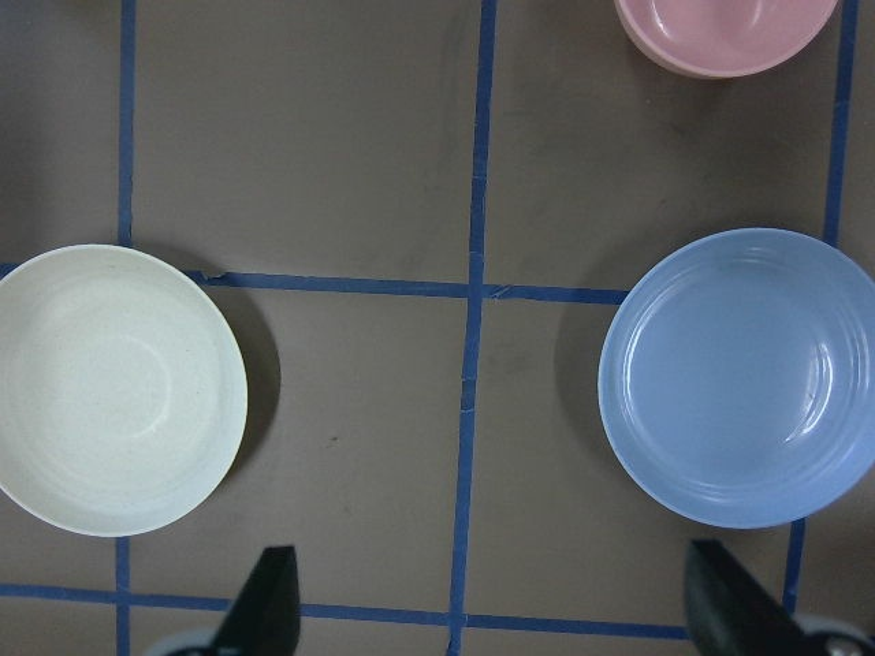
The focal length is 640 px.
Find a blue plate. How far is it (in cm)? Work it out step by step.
Position in the image: (738, 376)
Edges: (736, 230), (736, 528)
Apparent size = 528 − 230 = 298 px
Actual size ≈ 20.1 cm
Depth = focal length × actual size / apparent size = 640 × 20.1 / 298 = 43.2 cm
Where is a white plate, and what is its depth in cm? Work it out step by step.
Position in the image: (116, 390)
Edges: (123, 248), (123, 536)
Apparent size = 536 − 248 = 288 px
Actual size ≈ 19.9 cm
Depth = focal length × actual size / apparent size = 640 × 19.9 / 288 = 44.2 cm
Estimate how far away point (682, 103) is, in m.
0.43
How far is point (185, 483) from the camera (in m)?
0.45
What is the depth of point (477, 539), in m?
0.46
